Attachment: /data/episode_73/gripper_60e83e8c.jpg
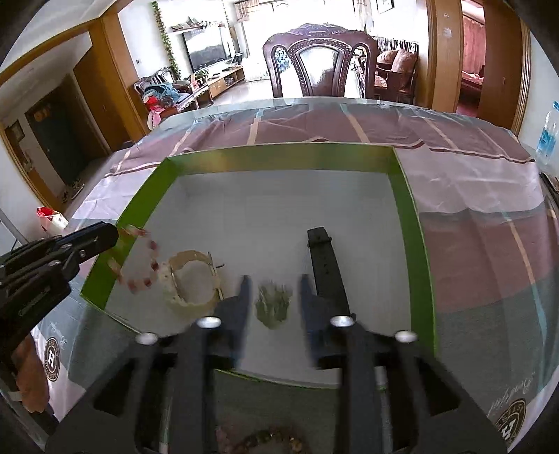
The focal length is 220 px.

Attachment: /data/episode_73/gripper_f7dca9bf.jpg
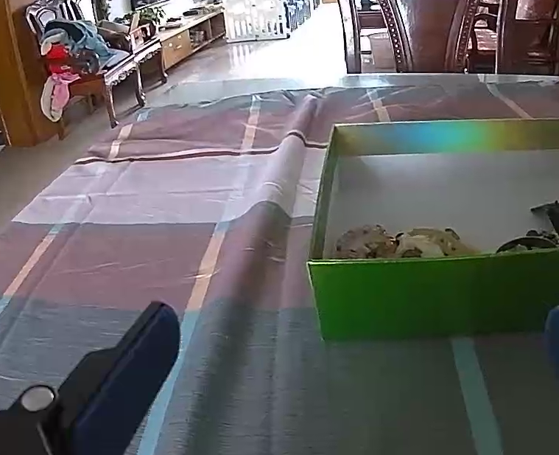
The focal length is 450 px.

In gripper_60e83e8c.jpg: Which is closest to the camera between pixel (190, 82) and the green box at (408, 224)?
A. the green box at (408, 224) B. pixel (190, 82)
A
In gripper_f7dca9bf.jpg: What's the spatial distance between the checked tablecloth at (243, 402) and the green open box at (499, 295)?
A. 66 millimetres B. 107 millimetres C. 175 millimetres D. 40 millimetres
C
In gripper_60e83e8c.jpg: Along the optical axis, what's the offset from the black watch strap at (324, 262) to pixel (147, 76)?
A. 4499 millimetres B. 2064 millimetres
B
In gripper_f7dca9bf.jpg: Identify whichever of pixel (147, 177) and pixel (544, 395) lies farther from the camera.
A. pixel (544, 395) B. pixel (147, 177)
B
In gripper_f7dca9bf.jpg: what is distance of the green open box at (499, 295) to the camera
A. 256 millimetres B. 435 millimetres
A
